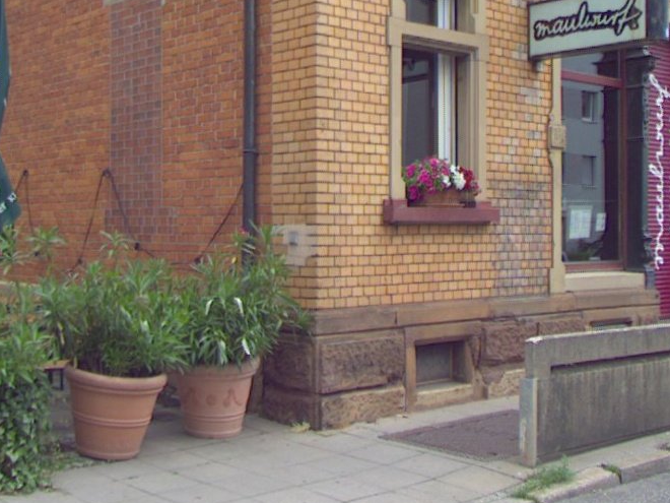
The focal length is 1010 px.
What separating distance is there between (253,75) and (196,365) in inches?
90.6

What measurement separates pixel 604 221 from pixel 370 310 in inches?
166

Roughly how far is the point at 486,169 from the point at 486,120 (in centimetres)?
42

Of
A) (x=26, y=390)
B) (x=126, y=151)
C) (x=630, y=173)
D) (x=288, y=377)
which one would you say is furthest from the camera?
(x=630, y=173)

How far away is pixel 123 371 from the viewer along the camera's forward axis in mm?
6510

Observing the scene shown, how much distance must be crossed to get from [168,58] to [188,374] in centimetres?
312

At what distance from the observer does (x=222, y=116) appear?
8472mm

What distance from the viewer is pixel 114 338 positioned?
6.66m

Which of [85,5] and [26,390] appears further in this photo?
[85,5]

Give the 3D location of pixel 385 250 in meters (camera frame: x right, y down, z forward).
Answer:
(0.39, -0.01, 8.24)

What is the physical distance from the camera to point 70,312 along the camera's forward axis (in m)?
6.65

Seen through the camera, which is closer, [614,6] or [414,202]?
[414,202]

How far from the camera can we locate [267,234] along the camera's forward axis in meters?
7.68

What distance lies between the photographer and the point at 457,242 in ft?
29.1

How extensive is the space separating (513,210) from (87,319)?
14.7 ft

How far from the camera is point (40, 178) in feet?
35.4

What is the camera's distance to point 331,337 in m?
7.71

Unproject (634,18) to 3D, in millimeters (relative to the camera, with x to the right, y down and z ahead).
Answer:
(2531, -1912, 8889)

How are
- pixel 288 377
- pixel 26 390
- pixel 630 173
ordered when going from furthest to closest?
pixel 630 173, pixel 26 390, pixel 288 377

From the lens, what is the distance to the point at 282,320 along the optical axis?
7.85 meters

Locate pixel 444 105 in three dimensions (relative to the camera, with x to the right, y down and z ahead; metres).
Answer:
(0.95, -1.26, 9.11)

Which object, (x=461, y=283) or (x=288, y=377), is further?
(x=461, y=283)

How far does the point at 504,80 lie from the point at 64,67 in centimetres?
452
